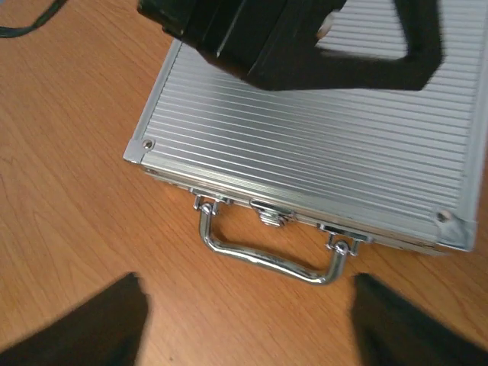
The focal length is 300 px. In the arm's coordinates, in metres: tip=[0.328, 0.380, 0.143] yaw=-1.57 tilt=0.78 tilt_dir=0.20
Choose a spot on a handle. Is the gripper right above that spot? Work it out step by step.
Handle: pixel (260, 258)
Going straight down, the gripper lands at: (282, 284)
Gap right in the image ~ -0.014 m
Gap up in the image ~ 0.017 m
Image right, in the arm's axes = (cos(yaw), sin(yaw)) = (cos(-1.57), sin(-1.57)) = (0.001, -1.000)
Image up, in the arm's axes = (-sin(yaw), cos(yaw)) = (1.000, 0.001)
Move = gap right * image right + gap up * image up = -0.014 * (0.001, -1.000) + 0.017 * (1.000, 0.001) = (0.017, 0.014) m
New position = tip + move = (0.328, 0.380) + (0.017, 0.014) = (0.345, 0.394) m
Length of the move = sqrt(0.017**2 + 0.014**2) = 0.022 m
Lined up (within 0.02 m)? 0.022 >= 0.02, so no
